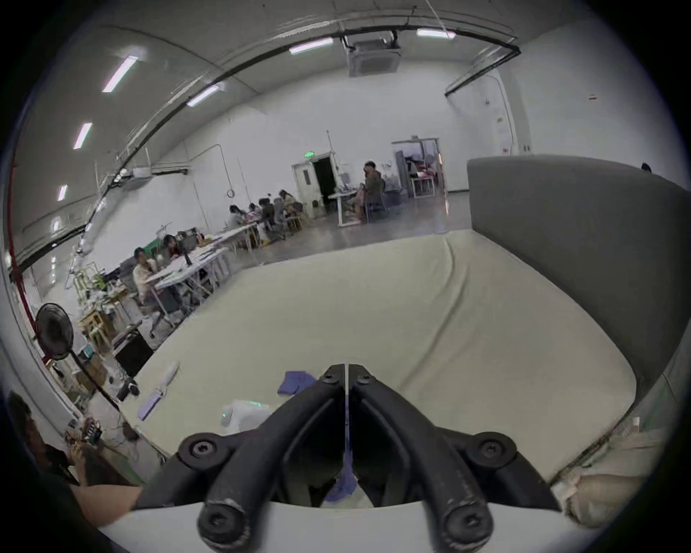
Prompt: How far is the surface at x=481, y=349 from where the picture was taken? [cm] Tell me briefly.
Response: The range from the camera to the surface at x=481, y=349 is 45.5 cm.

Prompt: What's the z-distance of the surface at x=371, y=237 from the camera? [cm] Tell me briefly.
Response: Seen from the camera, the surface at x=371, y=237 lies at a depth of 358.5 cm.

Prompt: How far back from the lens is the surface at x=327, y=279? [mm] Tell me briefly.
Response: The surface at x=327, y=279 appears at a camera distance of 1086 mm.

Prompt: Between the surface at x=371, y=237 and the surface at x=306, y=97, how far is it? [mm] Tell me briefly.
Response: The surface at x=306, y=97 and the surface at x=371, y=237 are 5949 mm apart.

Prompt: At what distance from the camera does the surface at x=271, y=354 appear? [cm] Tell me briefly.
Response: The surface at x=271, y=354 appears at a camera distance of 65.1 cm.

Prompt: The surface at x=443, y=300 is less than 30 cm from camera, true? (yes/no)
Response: no

